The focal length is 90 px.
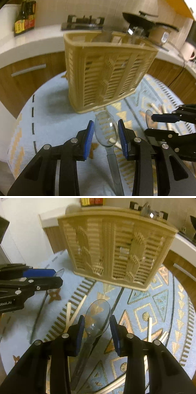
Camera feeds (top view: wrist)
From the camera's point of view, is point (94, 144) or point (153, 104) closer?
point (94, 144)

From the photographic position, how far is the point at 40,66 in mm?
244

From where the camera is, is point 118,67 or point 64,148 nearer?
point 64,148

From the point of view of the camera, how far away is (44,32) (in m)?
0.249

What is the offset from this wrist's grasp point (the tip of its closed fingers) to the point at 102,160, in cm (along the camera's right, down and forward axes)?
(-0.5, 7.4, 0.9)

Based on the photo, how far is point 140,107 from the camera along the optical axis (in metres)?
0.223

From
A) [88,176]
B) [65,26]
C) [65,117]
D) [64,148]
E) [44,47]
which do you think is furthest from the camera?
[65,26]

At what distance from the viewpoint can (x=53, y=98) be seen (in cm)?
20.7

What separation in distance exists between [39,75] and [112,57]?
28.0 centimetres

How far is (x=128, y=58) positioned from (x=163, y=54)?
17.33 inches

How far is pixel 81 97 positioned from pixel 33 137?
132 mm

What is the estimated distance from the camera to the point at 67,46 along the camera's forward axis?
0.095 meters

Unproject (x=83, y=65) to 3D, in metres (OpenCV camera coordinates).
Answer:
(-0.018, -0.038, 0.106)

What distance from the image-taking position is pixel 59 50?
0.753 feet

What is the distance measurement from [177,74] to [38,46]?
102.2 cm

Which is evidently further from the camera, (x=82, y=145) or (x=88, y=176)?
(x=88, y=176)

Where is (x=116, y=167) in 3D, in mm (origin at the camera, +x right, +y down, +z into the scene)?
(22, 95, 98)

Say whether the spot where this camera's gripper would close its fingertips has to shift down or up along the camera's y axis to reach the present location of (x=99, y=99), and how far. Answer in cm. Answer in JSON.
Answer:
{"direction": "up", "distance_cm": 3.5}

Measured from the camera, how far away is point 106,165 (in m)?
0.133

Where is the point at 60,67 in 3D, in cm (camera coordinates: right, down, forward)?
(-12.8, -10.3, 28.9)

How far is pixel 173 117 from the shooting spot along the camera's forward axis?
125 millimetres

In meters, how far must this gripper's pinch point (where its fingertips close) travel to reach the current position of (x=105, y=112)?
0.069

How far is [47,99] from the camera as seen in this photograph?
0.661 ft

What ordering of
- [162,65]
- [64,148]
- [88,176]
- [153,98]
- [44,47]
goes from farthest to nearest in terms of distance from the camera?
[162,65]
[153,98]
[44,47]
[88,176]
[64,148]

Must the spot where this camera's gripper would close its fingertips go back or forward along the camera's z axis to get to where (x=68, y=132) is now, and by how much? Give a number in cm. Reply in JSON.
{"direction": "forward", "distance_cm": 3.4}

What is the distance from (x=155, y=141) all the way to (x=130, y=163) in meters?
0.077

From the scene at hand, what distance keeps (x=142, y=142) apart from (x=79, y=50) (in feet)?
0.355
